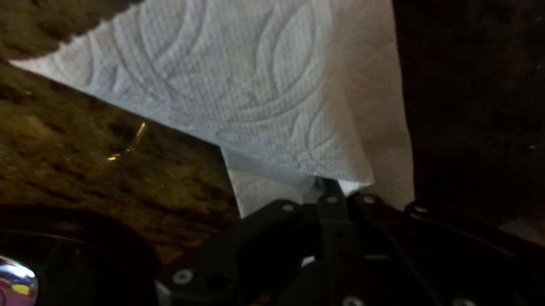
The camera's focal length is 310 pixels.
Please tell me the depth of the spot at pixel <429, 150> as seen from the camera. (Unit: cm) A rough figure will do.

Somewhere near 16 cm.

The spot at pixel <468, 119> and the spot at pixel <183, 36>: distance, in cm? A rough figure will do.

approx 13 cm

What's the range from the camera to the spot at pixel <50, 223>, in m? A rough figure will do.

Roughly 0.17 m from the viewpoint.

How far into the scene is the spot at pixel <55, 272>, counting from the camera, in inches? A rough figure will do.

Depth: 6 in.

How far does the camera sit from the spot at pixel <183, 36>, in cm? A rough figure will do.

The depth is 10 cm.

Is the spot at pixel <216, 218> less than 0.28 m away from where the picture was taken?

Yep.

